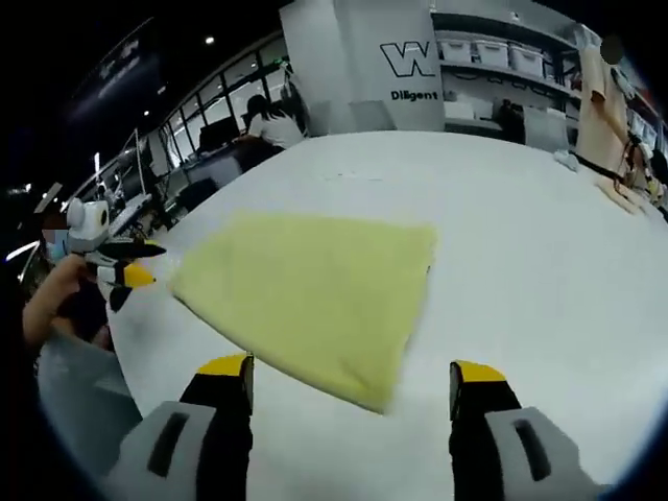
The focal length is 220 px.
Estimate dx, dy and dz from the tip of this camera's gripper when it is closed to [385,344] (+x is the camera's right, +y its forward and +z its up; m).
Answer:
(0.022, 0.048, -0.016)

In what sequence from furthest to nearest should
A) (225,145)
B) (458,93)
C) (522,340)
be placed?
(225,145) → (458,93) → (522,340)

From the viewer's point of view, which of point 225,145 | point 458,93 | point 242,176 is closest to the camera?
point 242,176

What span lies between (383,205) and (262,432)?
0.346 metres

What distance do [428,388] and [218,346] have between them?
21.1 cm

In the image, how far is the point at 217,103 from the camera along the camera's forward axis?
296.5 centimetres

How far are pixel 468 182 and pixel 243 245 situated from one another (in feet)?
1.444

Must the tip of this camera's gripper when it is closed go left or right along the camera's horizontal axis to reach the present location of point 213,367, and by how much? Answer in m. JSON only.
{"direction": "left", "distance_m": 0.074}

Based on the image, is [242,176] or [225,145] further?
[225,145]

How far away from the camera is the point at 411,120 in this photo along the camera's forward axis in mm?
2046

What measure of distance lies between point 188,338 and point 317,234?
0.756 feet

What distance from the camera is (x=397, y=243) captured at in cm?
26.6

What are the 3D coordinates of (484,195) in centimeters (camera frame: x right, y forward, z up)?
(25.3, 33.2, 12.0)

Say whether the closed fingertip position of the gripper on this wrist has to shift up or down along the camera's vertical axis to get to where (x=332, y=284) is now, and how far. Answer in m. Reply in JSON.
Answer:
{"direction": "up", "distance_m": 0.031}

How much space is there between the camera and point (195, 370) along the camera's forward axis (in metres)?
0.177

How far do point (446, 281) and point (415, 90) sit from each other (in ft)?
8.384

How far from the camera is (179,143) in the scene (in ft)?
12.623

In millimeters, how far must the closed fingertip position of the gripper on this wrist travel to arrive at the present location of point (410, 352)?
61

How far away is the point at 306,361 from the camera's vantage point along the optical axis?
0.577 feet

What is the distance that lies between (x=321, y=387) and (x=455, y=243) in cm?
22.2

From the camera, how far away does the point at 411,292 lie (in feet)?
0.693

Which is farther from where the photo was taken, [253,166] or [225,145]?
[225,145]

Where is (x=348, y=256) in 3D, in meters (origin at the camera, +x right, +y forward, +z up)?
(0.002, 0.267, 0.007)

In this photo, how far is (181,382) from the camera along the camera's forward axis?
0.164 metres

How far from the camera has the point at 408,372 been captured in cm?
15.4

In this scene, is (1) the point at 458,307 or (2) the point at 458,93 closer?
(1) the point at 458,307

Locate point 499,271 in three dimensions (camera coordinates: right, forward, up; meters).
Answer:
(0.173, 0.206, -0.012)
